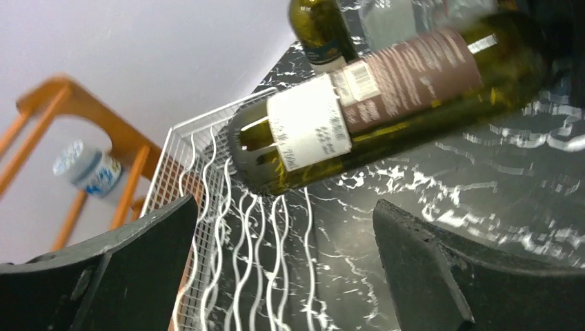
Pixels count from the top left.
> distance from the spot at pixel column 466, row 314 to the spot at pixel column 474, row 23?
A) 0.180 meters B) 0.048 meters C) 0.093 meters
A)
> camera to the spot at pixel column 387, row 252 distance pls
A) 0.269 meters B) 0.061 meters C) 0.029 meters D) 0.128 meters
D)
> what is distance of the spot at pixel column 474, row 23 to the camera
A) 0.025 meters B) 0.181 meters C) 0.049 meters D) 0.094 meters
B)
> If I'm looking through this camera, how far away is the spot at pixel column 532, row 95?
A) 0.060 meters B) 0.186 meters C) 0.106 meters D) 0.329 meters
B)
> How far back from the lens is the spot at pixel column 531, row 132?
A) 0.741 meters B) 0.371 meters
B)
